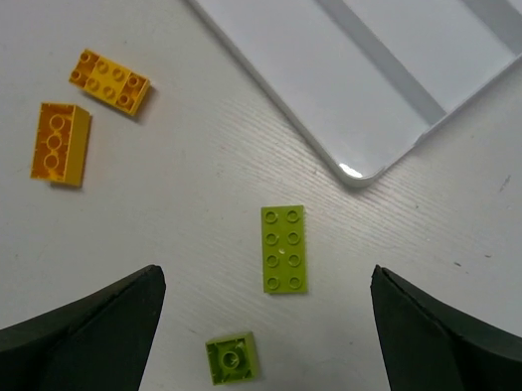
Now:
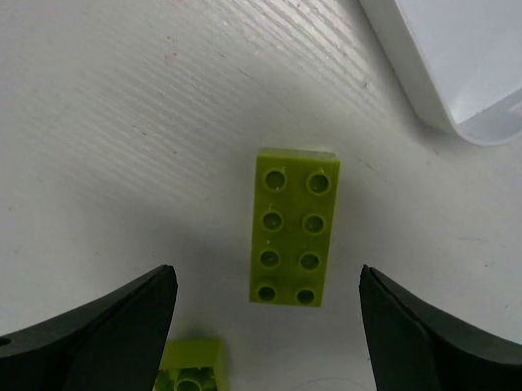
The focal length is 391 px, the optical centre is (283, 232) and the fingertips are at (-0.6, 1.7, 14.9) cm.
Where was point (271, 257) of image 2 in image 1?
[273, 259]
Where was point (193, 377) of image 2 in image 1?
[232, 350]
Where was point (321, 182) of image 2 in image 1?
[293, 214]
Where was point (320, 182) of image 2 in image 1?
[293, 214]
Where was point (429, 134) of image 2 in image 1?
[352, 191]
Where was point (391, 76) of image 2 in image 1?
[325, 165]
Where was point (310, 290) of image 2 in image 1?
[296, 277]
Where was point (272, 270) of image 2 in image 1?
[274, 267]
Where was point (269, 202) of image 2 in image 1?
[269, 228]
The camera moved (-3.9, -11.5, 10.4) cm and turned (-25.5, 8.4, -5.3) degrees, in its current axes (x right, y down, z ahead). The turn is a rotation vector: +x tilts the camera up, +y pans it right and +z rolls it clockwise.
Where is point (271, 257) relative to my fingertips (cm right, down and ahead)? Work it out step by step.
In image 1: (273, 259)
Lens distortion: small
Corrected for the turn = (273, 259) rotated by (25.5, -8.4, 5.3) degrees = (217, 72)
Disparity in y = 72 - 257 = -185 px
Pixels from centre = 72 - 232 = -160 px
Depth = (focal length * move down - pixels from centre * move ahead) / disparity = (391 * (-11.5) - (-160) * 10.4) / (-185) = (-4496.5 - (-1664)) / (-185) = -2832.5 / (-185) = 15.3 cm
Right of the camera = (x - centre x) * depth / focal length = (271 - 283) * 15.3 / 391 = -0.5 cm
Down from the camera = (y - centre y) * depth / focal length = (257 - 232) * 15.3 / 391 = 1.0 cm
From the fingertips = (right, down, depth) - fingertips = (-0.5, 1.0, 15.3) - (-0.6, 1.7, 14.9) = (0.1, -0.7, 0.4) cm
Would the fingertips close on that exact spot? maybe
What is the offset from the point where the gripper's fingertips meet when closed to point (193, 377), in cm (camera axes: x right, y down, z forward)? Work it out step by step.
In image 1: (232, 350)
Lens distortion: small
Corrected for the turn = (232, 350) rotated by (25.5, -8.4, 5.3) degrees = (171, 165)
Disparity in y = 165 - 377 = -212 px
Pixels from centre = 165 - 232 = -67 px
Depth = (focal length * move down - pixels from centre * move ahead) / disparity = (391 * (-11.5) - (-67) * 10.4) / (-212) = (-4496.5 - (-696.8)) / (-212) = -3799.7 / (-212) = 17.9 cm
Right of the camera = (x - centre x) * depth / focal length = (193 - 283) * 17.9 / 391 = -4.1 cm
Down from the camera = (y - centre y) * depth / focal length = (377 - 232) * 17.9 / 391 = 6.6 cm
From the fingertips = (right, down, depth) - fingertips = (-4.1, 6.6, 17.9) - (-0.6, 1.7, 14.9) = (-3.5, 4.9, 3.0) cm
Would the fingertips close on that exact spot? no
